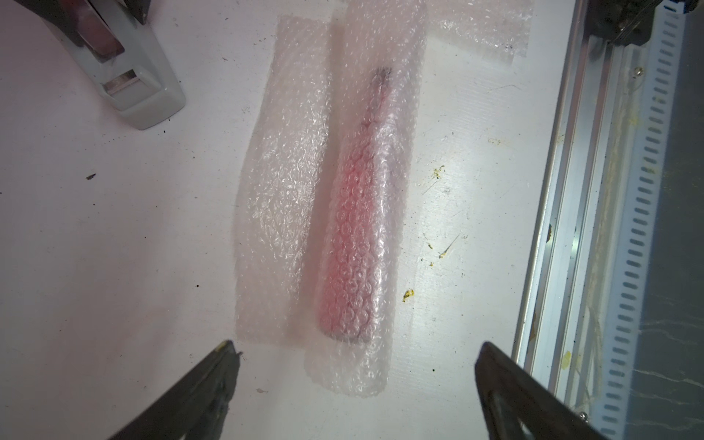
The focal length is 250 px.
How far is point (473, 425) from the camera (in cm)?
24.0
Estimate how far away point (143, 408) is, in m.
0.216
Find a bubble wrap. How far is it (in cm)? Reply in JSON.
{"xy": [289, 136], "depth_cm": 23.8}
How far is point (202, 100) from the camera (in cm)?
23.4
